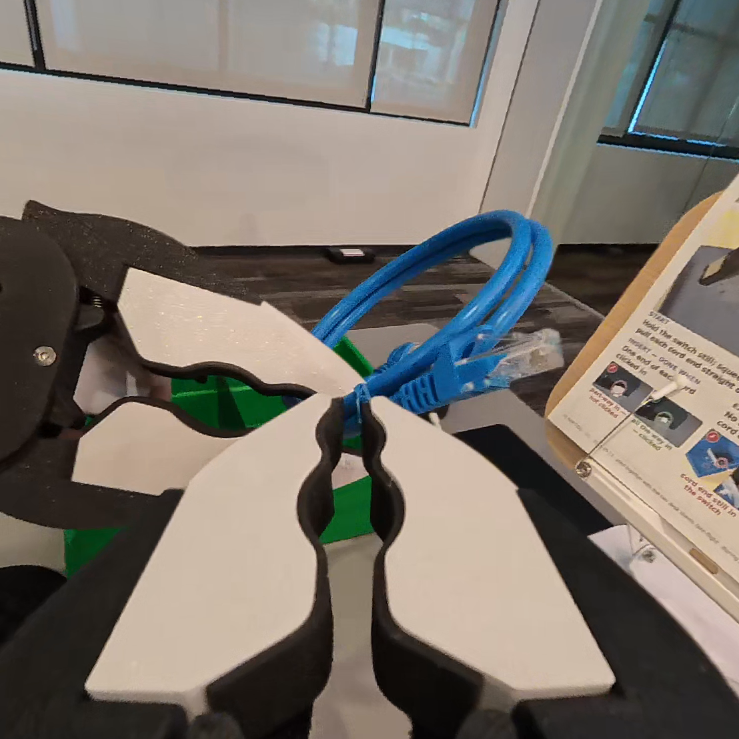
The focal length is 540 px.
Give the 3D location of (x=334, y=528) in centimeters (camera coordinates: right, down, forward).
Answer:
(-3.3, 14.7, 46.6)

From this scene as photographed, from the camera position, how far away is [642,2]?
10.360ft

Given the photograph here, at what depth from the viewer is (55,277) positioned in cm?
15.6

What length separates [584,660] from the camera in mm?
63

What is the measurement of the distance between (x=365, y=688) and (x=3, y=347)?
33.9 cm

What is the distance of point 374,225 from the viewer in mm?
3399

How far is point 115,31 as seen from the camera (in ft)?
7.894

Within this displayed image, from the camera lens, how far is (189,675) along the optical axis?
61 mm

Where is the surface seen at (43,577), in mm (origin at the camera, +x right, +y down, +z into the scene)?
(-245, 159, 379)

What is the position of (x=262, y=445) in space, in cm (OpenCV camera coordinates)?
(-2.2, 1.6, 10.5)

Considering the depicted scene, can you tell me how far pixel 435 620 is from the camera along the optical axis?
0.069 metres

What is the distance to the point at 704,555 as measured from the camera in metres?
0.347

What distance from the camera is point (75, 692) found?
0.059 metres
